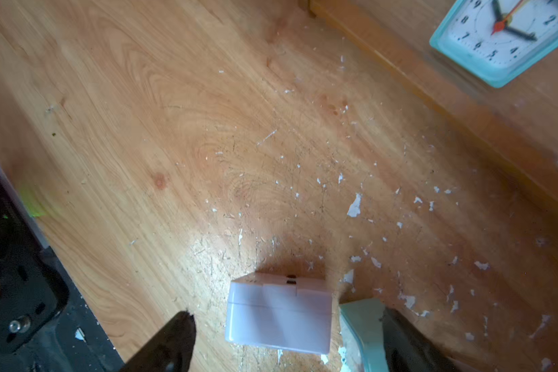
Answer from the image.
Q: Panning which way, left or right, would be a mistake if you want the teal clock at (495, 33) centred in the shot?
(a) left
(b) right
A: (a) left
Q: Sliding the camera sideways to centre the teal clock at (495, 33), which way should it move, right or left?
(a) left
(b) right
A: (b) right
